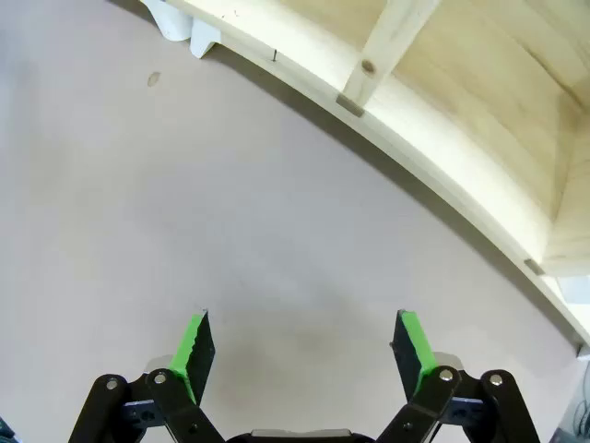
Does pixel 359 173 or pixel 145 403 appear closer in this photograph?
pixel 145 403

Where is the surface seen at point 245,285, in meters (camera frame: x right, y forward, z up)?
(-0.039, 0.239, -0.041)

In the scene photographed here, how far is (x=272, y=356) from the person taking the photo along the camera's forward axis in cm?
23.5

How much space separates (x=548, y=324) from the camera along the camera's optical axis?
0.276m

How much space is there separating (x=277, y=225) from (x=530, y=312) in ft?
0.871

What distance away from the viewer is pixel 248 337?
23.5cm

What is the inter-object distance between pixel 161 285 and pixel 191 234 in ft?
0.144

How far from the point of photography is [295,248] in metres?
0.249

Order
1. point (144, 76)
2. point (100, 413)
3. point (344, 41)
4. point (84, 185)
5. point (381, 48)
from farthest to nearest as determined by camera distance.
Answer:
point (144, 76) → point (84, 185) → point (344, 41) → point (381, 48) → point (100, 413)

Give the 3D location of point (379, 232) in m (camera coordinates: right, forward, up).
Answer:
(0.063, 0.261, -0.003)

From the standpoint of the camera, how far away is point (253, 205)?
249mm

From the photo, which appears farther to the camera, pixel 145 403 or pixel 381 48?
pixel 381 48

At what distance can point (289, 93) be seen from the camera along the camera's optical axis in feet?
0.883

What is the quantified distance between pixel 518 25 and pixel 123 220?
1.247 ft

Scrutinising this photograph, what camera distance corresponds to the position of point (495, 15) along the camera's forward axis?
22.4 centimetres

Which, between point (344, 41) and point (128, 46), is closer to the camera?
point (344, 41)

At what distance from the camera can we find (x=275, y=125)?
0.859 ft

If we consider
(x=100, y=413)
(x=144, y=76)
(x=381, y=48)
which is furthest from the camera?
(x=144, y=76)

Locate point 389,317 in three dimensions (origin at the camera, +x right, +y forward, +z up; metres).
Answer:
(0.071, 0.252, -0.071)

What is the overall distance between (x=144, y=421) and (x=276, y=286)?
16.0cm

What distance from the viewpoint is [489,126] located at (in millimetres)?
218

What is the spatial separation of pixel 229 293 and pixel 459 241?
0.650 ft

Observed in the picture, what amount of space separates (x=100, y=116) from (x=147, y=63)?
2.53 inches
